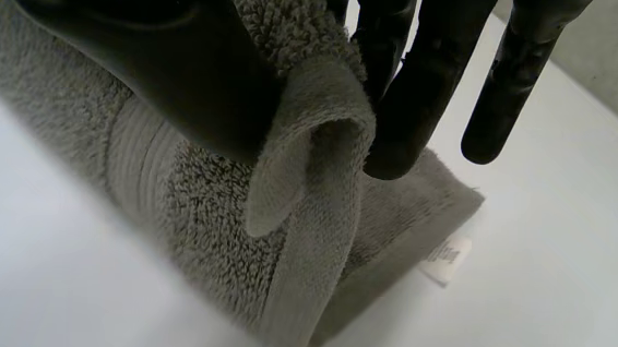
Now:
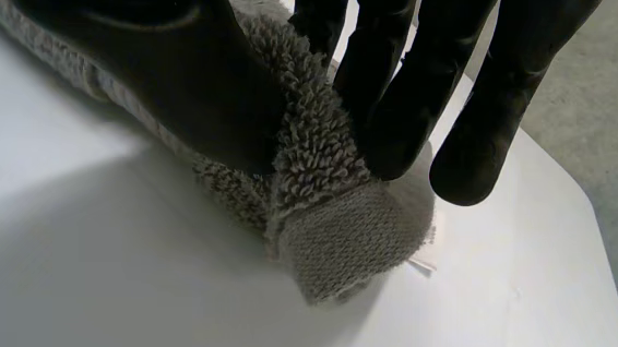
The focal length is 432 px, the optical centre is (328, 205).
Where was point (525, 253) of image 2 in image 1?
[614, 309]
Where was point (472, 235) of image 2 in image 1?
[556, 298]
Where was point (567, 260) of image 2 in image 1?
out of view
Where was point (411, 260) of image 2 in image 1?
[493, 328]
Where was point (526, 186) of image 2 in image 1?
out of view
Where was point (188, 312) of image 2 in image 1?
out of view
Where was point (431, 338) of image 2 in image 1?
out of view
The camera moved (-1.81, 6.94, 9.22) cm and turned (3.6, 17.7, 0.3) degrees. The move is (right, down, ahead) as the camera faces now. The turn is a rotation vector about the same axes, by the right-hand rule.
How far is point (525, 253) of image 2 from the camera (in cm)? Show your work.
Same point in image 1: (614, 309)
Lens distortion: small
Without the rotation = (614, 309) rotated by (-3.6, -17.7, -0.3) degrees = (454, 321)
Parallax in x = 454 − 525 = -71 px
Pixels from centre = 454 − 328 = 126 px
Depth = (focal length × move right − pixels from centre × move ahead) ÷ parallax = (432 × (-1.81) − 126 × 9.22) ÷ (-71) = (-781.92 − 1161.72) ÷ (-71) = -1943.64 ÷ (-71) = 27.4 cm
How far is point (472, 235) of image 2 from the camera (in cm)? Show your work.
Same point in image 1: (556, 298)
Lens distortion: small
Without the rotation = (556, 298) rotated by (-3.6, -17.7, -0.3) degrees = (408, 315)
Parallax in y = 315 − 235 = 80 px
Pixels from centre = 315 − 205 = 110 px
Depth = (focal length × move down − pixels from centre × move ahead) ÷ parallax = (432 × 6.94 − 110 × 9.22) ÷ 80 = (2998.08 − 1014.2) ÷ 80 = 1983.88 ÷ 80 = 24.8 cm
